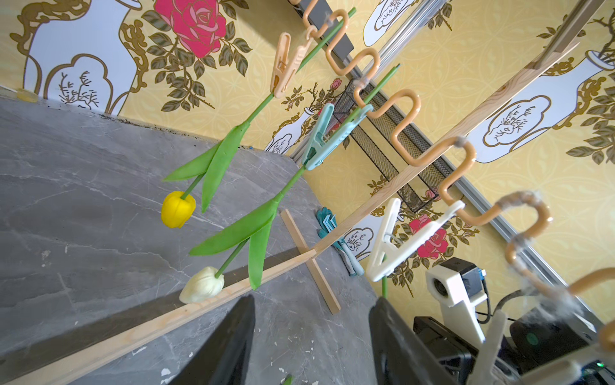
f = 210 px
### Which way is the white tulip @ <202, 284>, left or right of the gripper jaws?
Left.

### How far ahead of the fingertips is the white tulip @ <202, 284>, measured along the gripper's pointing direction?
Approx. 4.3 inches.

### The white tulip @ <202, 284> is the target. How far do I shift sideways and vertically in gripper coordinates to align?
Left 4.8 inches / down 4.5 inches.

